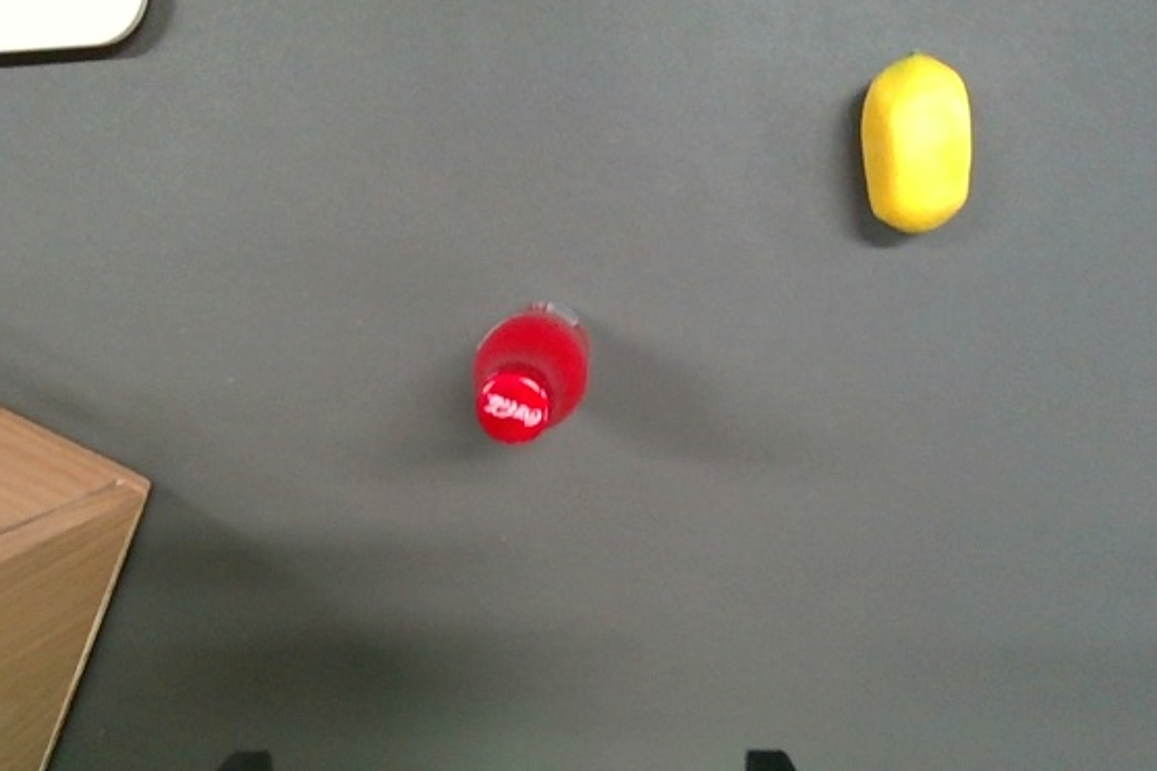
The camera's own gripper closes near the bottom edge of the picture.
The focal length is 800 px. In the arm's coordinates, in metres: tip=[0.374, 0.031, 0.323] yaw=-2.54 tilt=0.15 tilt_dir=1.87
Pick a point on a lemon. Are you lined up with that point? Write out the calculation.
Lemon: pixel (917, 106)
Spot straight below the gripper: (561, 429)
Error right in the image ≈ 0.175 m
Error up in the image ≈ 0.163 m
Image right, in the arm's axes = (cos(yaw), sin(yaw)) = (cos(-2.54), sin(-2.54)) = (-0.824, -0.566)
Image up, in the arm's axes = (-sin(yaw), cos(yaw)) = (0.566, -0.824)
Move = error right · image right + error up · image up = 0.175 · (-0.824, -0.566) + 0.163 · (0.566, -0.824) = (-0.052, -0.233) m
Goal = tip + move = (0.374, 0.031) + (-0.052, -0.233) = (0.322, -0.202) m
Length of the move = √((-0.052)² + (-0.233)²) = 0.239 m
Lined up (within 0.02 m)? 0.239 ≥ 0.02, so no
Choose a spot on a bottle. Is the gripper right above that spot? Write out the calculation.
Bottle: pixel (529, 367)
Spot straight below the gripper: (561, 429)
Error right in the image ≈ -0.005 m
Error up in the image ≈ 0.058 m
Image right, in the arm's axes = (cos(yaw), sin(yaw)) = (cos(-2.54), sin(-2.54)) = (-0.824, -0.566)
Image up, in the arm's axes = (-sin(yaw), cos(yaw)) = (0.566, -0.824)
Move = error right · image right + error up · image up = -0.005 · (-0.824, -0.566) + 0.058 · (0.566, -0.824) = (0.037, -0.045) m
Goal = tip + move = (0.374, 0.031) + (0.037, -0.045) = (0.411, -0.014) m
Length of the move = √(0.037² + (-0.045)²) = 0.058 m
Lined up (within 0.02 m)? 0.058 ≥ 0.02, so no
